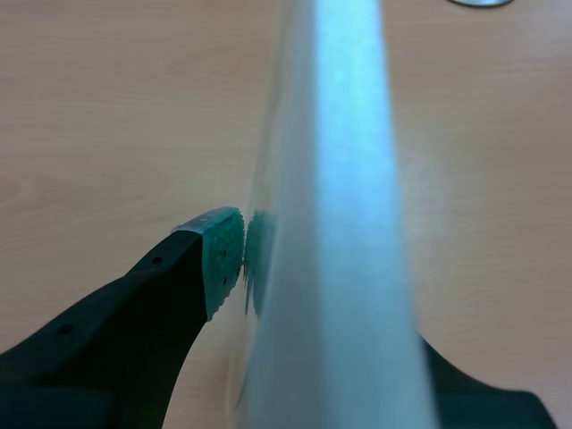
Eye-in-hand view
> What's the range from the camera to the surface at <491, 383>?
17.1 centimetres
> Check: the surface at <470, 215> nearer than 10 centimetres to camera? Reply YES or NO.
NO
> At what distance from the camera does the surface at <453, 259> appear?
20.0 centimetres
> What's the range from the camera to the surface at <215, 248>?
10.5 centimetres
> From this vantage point, how far off is the surface at <543, 184>?
22.4 centimetres
> In three-dimensional space, how far apart are the surface at <215, 248> and the surface at <551, 392>?
18.2 centimetres
